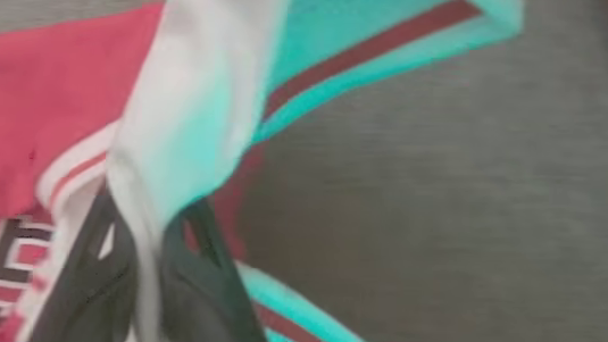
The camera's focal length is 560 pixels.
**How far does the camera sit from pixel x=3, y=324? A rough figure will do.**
0.16 m

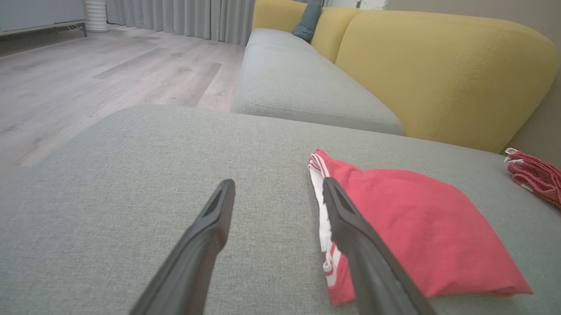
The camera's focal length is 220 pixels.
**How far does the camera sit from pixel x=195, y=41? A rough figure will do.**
3.13 m

